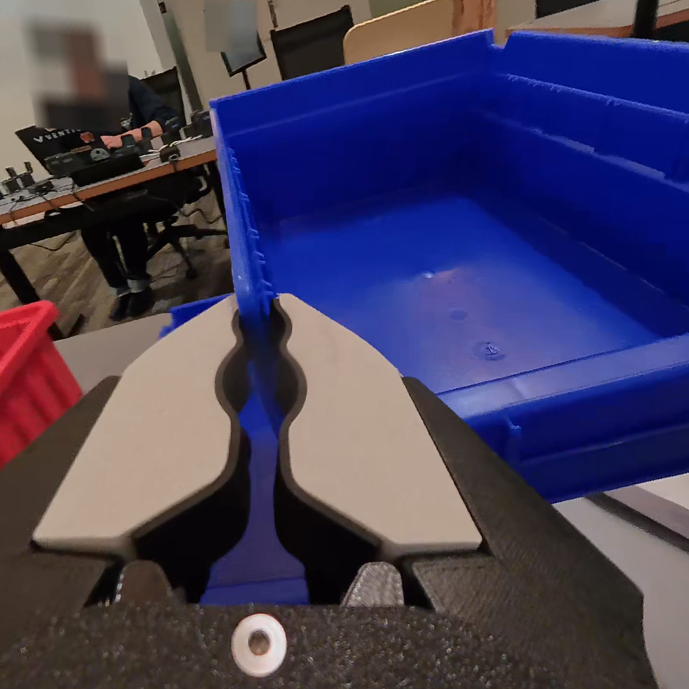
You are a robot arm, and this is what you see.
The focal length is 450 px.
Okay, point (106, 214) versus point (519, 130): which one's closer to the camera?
point (519, 130)

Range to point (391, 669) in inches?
2.0 inches

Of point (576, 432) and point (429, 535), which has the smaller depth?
point (429, 535)

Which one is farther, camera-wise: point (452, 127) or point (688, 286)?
point (452, 127)

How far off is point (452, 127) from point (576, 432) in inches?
11.4 inches

